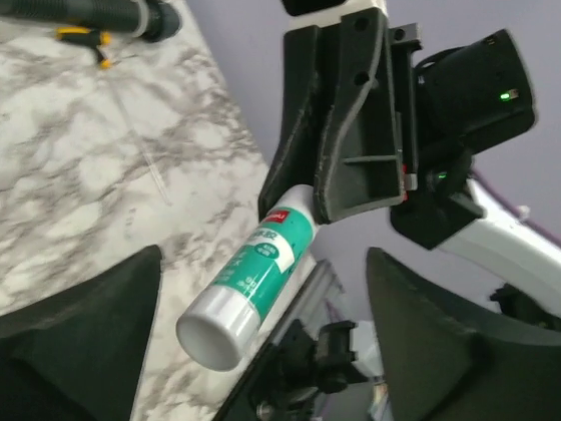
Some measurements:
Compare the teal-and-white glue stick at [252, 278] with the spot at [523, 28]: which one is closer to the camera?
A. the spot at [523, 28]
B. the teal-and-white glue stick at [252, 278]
B
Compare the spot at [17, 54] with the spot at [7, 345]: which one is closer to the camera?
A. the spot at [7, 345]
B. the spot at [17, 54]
A
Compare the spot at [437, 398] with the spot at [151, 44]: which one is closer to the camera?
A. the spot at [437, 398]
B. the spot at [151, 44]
A
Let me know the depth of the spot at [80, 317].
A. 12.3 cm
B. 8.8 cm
B
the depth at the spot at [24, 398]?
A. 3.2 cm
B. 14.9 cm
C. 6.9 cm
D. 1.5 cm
C
